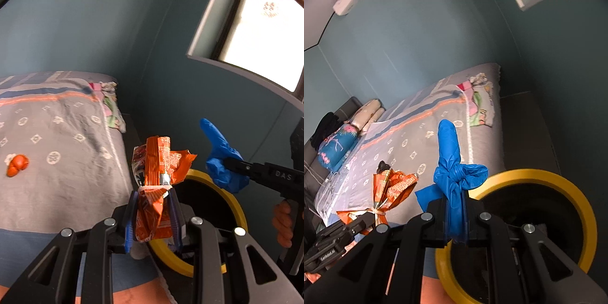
[INFO] d(the knotted blue plastic glove at pixel [451, 164], the spot at [504, 117]): 132.5 centimeters
[INFO] range delta the spot at [508, 205] minus the knotted blue plastic glove at pixel [451, 164]: 15.4 centimeters
[INFO] the spot at [569, 190] range from camera: 17.9 centimeters
[INFO] closer to viewer the spot at [454, 214] vs the spot at [559, 122]: The spot at [454, 214]
[INFO] the spot at [504, 117] depth from viewpoint: 131.1 centimeters
